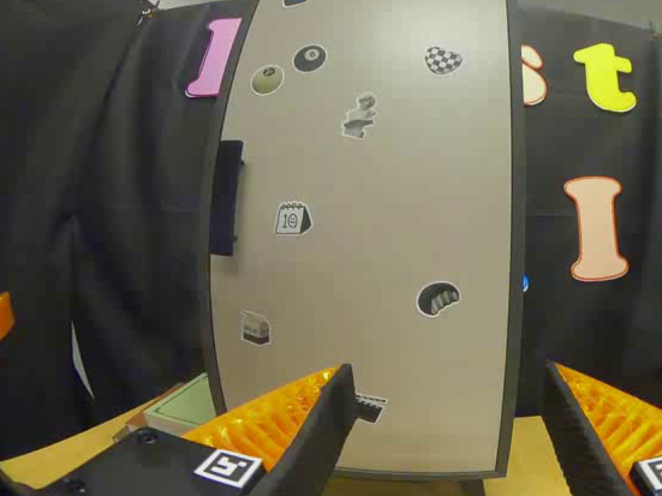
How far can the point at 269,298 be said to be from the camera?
0.450 m

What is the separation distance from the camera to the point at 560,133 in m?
0.810

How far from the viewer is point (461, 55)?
1.248 feet

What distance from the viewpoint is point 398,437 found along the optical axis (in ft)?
1.411

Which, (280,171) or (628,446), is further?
(280,171)

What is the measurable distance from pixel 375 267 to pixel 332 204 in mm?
92

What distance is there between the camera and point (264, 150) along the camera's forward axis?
447 millimetres

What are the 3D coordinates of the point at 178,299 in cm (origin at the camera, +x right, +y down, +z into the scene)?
(-41.4, 15.8, 96.4)

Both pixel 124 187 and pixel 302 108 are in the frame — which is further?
pixel 124 187

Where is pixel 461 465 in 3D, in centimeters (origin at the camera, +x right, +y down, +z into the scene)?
(14.2, 33.0, 41.2)

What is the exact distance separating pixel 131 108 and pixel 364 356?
1126 mm

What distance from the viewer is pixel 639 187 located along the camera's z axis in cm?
74.7

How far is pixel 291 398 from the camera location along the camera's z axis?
0.130m

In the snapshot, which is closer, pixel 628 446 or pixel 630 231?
pixel 628 446

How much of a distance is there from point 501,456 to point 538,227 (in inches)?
26.25

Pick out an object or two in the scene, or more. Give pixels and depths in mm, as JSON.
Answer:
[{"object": "handle", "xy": [227, 198], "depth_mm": 428}, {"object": "cabinet door", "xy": [365, 216], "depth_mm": 417}]

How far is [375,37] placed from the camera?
16.17 inches

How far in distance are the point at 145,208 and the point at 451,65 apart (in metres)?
0.931
